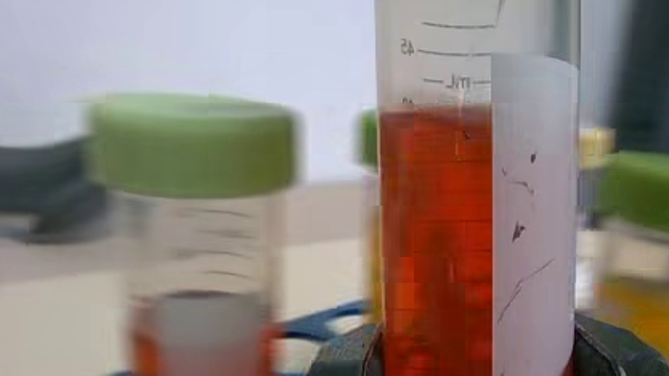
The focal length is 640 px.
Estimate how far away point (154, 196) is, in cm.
10.3
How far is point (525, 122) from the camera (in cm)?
7.4
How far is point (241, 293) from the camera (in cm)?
11.5
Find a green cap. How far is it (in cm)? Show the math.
Pixel: (159, 145)
Edge pixels: (90, 142), (294, 151)
Size in pixels = sqrt((294 - 90)^2 + (151 - 142)^2) = 204 px
Real size ≈ 3.3 cm
Distance from the camera = focal length * real size / size in pixels = 640 * 3.3 / 204 = 10.4 cm
